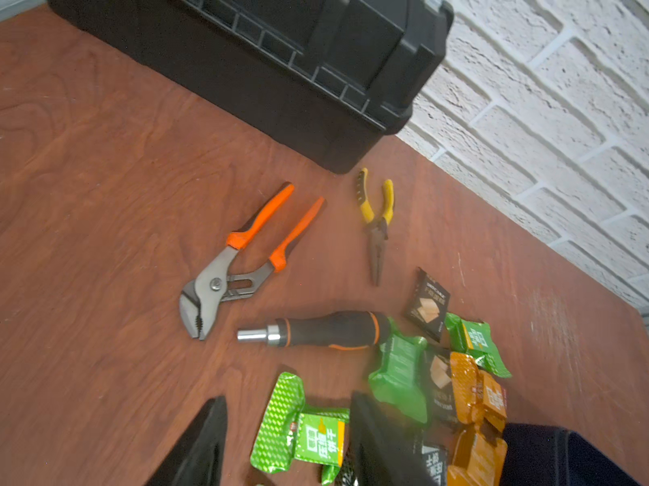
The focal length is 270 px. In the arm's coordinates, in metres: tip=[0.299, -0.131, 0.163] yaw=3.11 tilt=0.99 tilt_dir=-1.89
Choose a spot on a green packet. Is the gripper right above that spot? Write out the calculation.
Green packet: at (301, 431)
Spot straight below the gripper: (215, 398)
Gap right in the image ≈ 0.067 m
Gap up in the image ≈ -0.022 m
Image right, in the arm's axes = (cos(yaw), sin(yaw)) = (cos(3.11), sin(3.11)) = (-1.000, 0.032)
Image up, in the arm's axes = (-sin(yaw), cos(yaw)) = (-0.032, -1.000)
Move = gap right × image right + gap up × image up = 0.067 × (-1.000, 0.032) + (-0.022) × (-0.032, -1.000) = (-0.066, 0.024) m
New position = tip + move = (0.299, -0.131) + (-0.066, 0.024) = (0.233, -0.107) m
Distance to move = √((-0.066)² + 0.024²) = 0.070 m
Lined up (within 0.02 m)? 0.070 ≥ 0.02, so no
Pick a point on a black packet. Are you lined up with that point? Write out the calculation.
Black packet: at (428, 304)
Spot straight below the gripper: (215, 398)
Gap right in the image ≈ 0.241 m
Gap up in the image ≈ 0.096 m
Image right, in the arm's axes = (cos(yaw), sin(yaw)) = (cos(3.11), sin(3.11)) = (-1.000, 0.032)
Image up, in the arm's axes = (-sin(yaw), cos(yaw)) = (-0.032, -1.000)
Move = gap right × image right + gap up × image up = 0.241 × (-1.000, 0.032) + 0.096 × (-0.032, -1.000) = (-0.244, -0.088) m
New position = tip + move = (0.299, -0.131) + (-0.244, -0.088) = (0.055, -0.219) m
Distance to move = √((-0.244)² + (-0.088)²) = 0.259 m
Lined up (within 0.02 m)? 0.259 ≥ 0.02, so no
